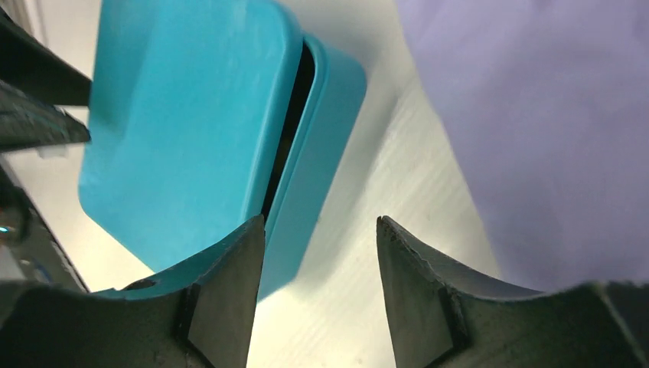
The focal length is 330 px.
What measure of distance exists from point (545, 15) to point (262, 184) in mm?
135

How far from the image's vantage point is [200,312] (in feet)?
0.230

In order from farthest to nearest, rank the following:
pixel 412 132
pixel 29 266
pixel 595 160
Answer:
pixel 29 266 → pixel 412 132 → pixel 595 160

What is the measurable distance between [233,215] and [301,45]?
0.095m

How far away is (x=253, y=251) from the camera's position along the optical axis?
4.83 inches

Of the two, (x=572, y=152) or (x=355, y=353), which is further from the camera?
(x=355, y=353)

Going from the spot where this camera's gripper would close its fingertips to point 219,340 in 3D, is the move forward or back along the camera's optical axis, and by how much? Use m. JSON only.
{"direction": "back", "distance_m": 0.067}

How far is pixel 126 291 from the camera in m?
0.067

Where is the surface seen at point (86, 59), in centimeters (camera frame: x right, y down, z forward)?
(-26.5, -14.1, 36.7)

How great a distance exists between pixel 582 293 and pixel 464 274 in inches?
1.85

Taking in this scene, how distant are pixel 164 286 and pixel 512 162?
0.115 m

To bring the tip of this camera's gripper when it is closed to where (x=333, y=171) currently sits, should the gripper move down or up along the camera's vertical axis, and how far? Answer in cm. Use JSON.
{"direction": "up", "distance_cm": 2.6}

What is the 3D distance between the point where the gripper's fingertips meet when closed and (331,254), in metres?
0.097

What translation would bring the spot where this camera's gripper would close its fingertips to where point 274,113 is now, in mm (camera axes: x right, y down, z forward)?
(-23, -53, 17)

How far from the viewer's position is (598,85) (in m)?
0.092

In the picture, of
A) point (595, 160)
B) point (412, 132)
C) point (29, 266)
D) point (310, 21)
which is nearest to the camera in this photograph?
point (595, 160)

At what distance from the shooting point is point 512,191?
12.1cm

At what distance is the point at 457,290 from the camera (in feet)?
0.223

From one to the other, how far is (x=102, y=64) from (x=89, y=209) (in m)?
0.116

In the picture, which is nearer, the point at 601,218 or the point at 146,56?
the point at 601,218

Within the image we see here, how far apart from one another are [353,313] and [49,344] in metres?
0.220

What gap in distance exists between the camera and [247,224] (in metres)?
0.128

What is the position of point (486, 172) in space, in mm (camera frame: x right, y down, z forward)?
(62, -5, 126)

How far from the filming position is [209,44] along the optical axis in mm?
186

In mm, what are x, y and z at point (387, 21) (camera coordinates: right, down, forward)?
(40, -101, 204)

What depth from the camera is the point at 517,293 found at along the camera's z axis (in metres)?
0.065

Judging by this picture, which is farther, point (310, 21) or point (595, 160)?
point (310, 21)
